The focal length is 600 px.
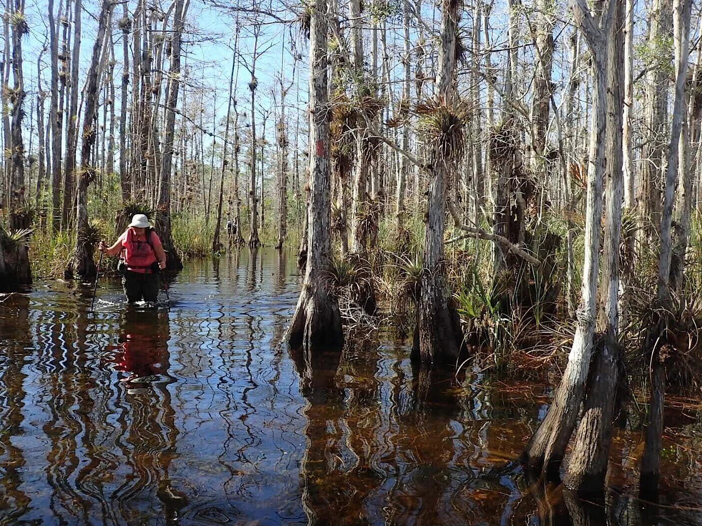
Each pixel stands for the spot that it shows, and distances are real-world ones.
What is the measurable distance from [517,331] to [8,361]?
5826 mm

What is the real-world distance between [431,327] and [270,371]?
1958mm

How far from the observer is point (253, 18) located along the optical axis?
10096 mm

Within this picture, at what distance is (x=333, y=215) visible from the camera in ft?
40.3

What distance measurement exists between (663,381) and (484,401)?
2.14 meters

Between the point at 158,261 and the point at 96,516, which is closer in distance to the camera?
the point at 96,516

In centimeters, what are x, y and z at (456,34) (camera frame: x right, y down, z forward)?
(118, -256, 679)

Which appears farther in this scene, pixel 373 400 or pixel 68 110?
pixel 68 110

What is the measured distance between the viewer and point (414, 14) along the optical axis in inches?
284

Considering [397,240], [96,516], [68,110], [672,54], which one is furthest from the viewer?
[68,110]

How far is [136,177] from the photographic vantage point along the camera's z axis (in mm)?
21187

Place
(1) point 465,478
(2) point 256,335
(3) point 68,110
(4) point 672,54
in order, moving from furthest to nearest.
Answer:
(3) point 68,110, (2) point 256,335, (4) point 672,54, (1) point 465,478

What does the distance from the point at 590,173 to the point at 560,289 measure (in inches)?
166

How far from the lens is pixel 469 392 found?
6.22 meters

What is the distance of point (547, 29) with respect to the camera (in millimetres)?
7366

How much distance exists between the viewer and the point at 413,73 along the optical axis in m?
15.2

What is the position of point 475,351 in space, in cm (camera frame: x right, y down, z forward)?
(157, 111, 762)

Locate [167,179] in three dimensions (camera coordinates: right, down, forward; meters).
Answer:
(-5.32, -2.43, 17.47)

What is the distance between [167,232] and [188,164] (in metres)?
21.7

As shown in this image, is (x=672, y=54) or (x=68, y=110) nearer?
(x=672, y=54)

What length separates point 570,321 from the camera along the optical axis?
6635 mm

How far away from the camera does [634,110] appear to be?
9.55 metres

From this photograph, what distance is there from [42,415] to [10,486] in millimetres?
1373
